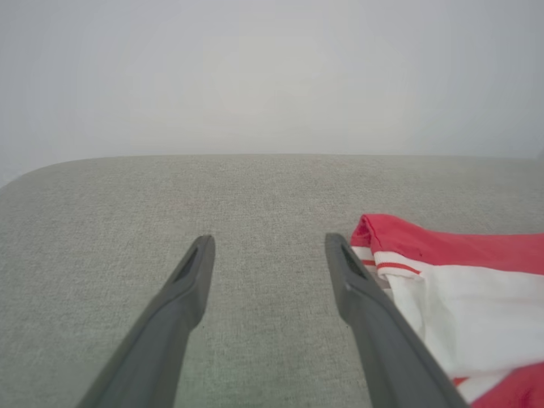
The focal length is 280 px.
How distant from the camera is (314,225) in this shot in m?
0.225

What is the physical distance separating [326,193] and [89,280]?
201mm

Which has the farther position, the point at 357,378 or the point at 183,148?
the point at 183,148

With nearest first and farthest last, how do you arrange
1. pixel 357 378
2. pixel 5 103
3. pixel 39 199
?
1. pixel 357 378
2. pixel 39 199
3. pixel 5 103

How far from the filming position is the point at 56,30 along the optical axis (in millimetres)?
365

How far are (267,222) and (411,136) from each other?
0.461m

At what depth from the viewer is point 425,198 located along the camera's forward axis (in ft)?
0.849

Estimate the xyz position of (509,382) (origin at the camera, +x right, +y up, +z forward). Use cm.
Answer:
(11.5, -8.7, 13.1)

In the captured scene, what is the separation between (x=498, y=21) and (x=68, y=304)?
2.263 feet

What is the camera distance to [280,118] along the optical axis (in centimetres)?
49.1

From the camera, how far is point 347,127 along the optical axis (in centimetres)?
52.2

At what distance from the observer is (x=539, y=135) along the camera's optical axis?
1.998ft

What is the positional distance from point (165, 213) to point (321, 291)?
0.485 feet

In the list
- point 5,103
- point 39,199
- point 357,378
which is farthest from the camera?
point 5,103

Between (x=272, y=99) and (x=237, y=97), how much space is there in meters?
0.060

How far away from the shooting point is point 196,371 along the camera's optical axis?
149 millimetres

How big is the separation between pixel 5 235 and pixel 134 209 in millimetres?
107

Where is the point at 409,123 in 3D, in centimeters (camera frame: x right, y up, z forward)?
(27.1, 16.0, 53.7)

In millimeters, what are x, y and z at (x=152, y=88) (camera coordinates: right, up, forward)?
(-191, 184, 431)

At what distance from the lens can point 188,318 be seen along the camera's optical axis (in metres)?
0.079

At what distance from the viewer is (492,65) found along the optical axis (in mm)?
488

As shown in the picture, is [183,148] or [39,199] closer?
[39,199]

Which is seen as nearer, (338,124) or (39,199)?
(39,199)
